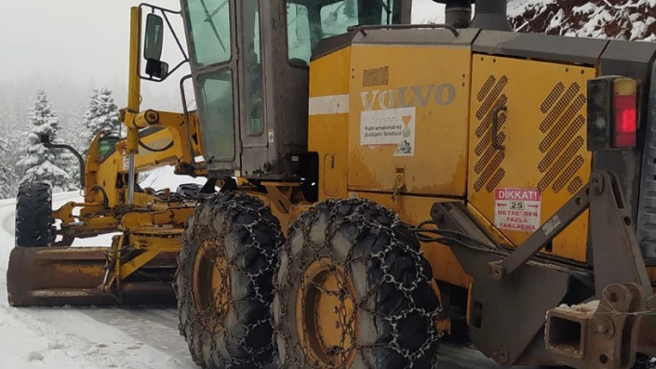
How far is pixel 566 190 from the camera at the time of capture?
3504 millimetres

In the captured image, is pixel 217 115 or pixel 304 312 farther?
pixel 217 115

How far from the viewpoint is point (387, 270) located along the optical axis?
11.7 ft

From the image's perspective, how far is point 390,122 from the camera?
173 inches

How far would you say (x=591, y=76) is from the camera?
337 cm

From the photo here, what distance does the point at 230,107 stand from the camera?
5757mm

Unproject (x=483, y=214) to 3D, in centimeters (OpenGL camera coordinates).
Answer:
(84, -16, -394)

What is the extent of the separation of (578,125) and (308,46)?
2360 mm

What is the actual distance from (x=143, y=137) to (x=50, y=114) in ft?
131

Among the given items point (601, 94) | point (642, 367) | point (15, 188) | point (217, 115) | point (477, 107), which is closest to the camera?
point (601, 94)

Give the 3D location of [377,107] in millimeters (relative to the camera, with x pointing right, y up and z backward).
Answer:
(301, 469, -4454)

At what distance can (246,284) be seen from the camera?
4765mm

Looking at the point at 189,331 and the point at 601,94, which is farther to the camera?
the point at 189,331

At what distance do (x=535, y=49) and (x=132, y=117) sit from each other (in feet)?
15.0

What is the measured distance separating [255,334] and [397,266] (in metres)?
1.58

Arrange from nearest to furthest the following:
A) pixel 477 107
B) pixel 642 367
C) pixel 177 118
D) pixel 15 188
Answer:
pixel 477 107, pixel 642 367, pixel 177 118, pixel 15 188

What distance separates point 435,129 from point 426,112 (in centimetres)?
12

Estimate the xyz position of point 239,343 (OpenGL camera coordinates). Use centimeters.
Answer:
(-57, -103, -480)

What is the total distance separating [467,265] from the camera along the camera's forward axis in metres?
3.83

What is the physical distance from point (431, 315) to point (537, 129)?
107 cm

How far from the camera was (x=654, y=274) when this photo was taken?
141 inches

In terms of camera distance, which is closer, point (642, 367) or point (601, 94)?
point (601, 94)

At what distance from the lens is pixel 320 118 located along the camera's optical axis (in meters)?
4.98
